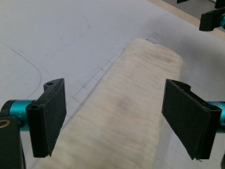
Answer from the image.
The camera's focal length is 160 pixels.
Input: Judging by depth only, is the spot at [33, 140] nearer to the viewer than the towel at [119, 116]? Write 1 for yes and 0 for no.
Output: 1
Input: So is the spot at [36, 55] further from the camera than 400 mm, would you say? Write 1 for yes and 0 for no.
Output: 0
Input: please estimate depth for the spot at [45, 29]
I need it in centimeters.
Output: 22.6 cm
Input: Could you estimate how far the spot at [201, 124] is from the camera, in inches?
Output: 2.8 in
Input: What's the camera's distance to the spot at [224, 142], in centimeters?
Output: 20.1 cm
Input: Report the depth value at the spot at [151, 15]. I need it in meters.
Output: 0.347 m
